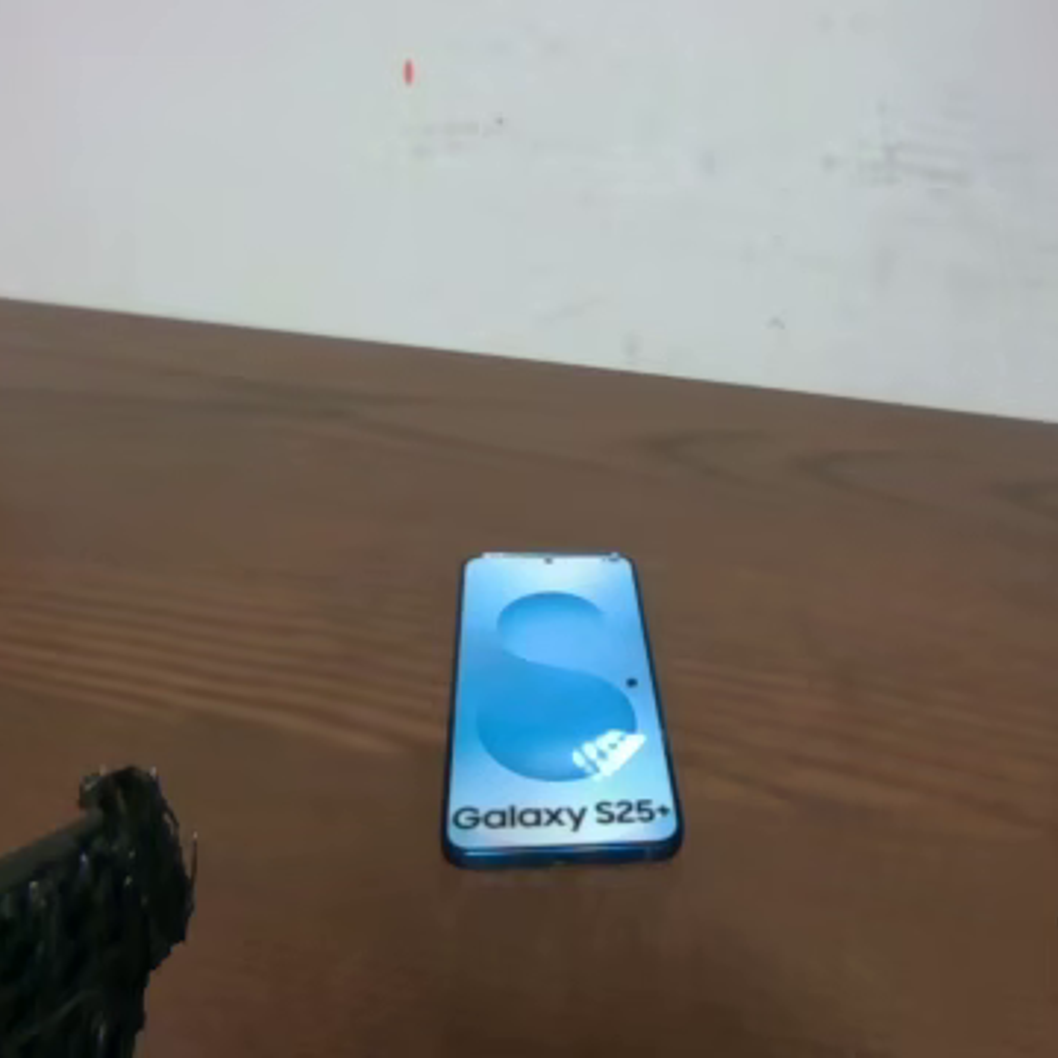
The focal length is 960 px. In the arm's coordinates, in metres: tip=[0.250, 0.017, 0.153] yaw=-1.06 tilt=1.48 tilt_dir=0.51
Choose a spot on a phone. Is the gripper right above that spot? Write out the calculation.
Phone: at (556, 777)
Spot straight below the gripper: below the image
Error right in the image ~ -0.010 m
Error up in the image ~ 0.159 m
Image right, in the arm's axes = (cos(yaw), sin(yaw)) = (cos(-1.06), sin(-1.06)) = (0.489, -0.872)
Image up, in the arm's axes = (-sin(yaw), cos(yaw)) = (0.872, 0.489)
Move = error right * image right + error up * image up = -0.010 * (0.489, -0.872) + 0.159 * (0.872, 0.489) = (0.134, 0.086) m
New position = tip + move = (0.250, 0.017) + (0.134, 0.086) = (0.384, 0.103) m
Distance to move = sqrt(0.134**2 + 0.086**2) = 0.159 m
Lined up (within 0.02 m)? 0.159 >= 0.02, so no
